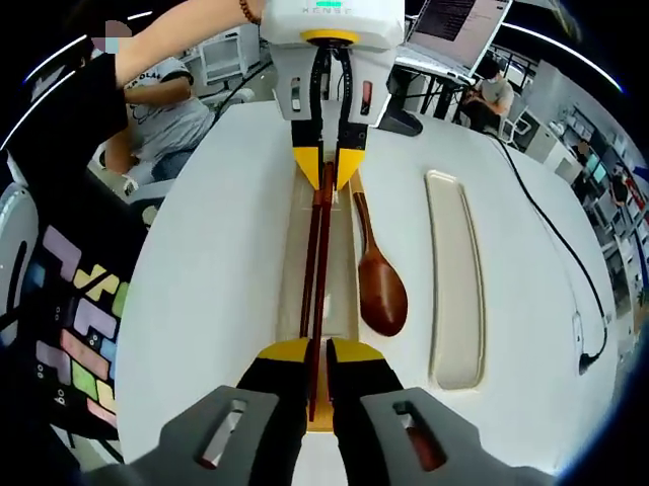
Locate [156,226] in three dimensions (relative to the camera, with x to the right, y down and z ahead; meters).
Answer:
(-0.180, -0.018, 0.183)

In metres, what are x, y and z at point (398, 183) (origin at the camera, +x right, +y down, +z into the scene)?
(0.087, -0.067, 0.226)

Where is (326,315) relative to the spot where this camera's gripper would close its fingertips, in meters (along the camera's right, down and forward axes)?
(-0.008, -0.003, 0.020)

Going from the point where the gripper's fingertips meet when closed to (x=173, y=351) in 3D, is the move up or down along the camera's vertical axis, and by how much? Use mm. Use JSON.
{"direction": "down", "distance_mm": 30}

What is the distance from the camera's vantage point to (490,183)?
0.250m

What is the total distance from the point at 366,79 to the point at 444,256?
0.543 ft

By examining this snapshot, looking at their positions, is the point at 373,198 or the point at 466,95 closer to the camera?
the point at 373,198

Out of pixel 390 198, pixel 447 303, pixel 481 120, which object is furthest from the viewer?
pixel 481 120

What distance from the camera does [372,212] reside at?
201mm

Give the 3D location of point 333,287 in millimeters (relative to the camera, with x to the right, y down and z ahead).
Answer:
(9, 33, 159)

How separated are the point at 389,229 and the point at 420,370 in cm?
12.6

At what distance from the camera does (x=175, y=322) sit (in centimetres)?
13.5

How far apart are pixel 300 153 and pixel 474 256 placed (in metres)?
0.195

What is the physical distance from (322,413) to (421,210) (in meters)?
0.205

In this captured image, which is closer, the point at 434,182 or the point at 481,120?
the point at 434,182

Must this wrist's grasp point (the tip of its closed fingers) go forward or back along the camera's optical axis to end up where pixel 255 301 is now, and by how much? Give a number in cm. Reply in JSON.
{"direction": "forward", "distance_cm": 2.3}

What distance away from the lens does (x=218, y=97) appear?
0.807m

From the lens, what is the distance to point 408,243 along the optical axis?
18.4 centimetres

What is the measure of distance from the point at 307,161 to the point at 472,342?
20.9cm

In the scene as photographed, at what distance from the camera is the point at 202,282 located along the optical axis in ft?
0.508

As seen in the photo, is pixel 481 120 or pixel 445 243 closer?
pixel 445 243

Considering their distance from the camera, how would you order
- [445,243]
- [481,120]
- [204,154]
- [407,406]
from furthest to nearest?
[481,120] > [204,154] > [445,243] > [407,406]

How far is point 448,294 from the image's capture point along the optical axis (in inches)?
6.24

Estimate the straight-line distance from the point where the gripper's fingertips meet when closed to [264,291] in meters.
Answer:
0.064

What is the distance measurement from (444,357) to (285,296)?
0.135 metres

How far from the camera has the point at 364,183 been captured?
22.1 centimetres

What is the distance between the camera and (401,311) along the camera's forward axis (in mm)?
139
